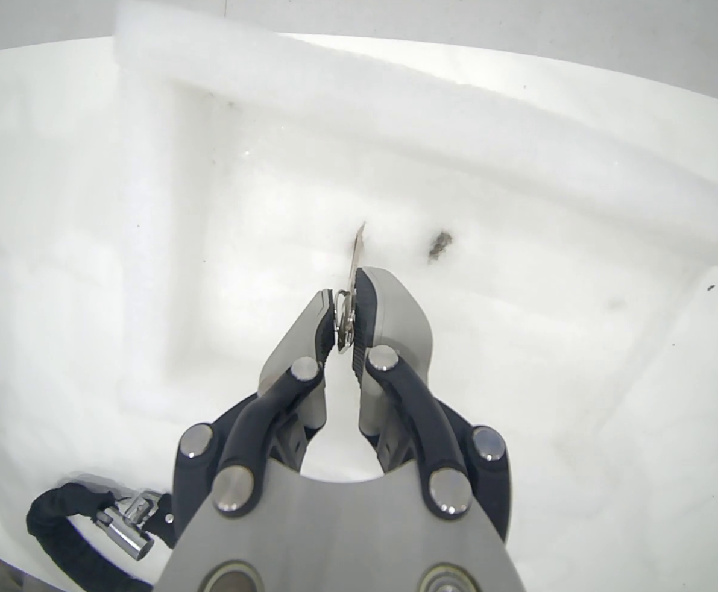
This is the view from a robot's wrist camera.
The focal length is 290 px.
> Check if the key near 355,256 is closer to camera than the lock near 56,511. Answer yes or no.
Yes
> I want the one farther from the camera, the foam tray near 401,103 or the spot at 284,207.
The spot at 284,207
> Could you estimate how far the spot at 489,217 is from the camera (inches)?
5.8 inches
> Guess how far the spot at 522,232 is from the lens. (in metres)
0.149 metres
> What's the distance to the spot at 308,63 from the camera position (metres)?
0.136 metres
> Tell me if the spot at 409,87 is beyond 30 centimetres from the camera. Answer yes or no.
No
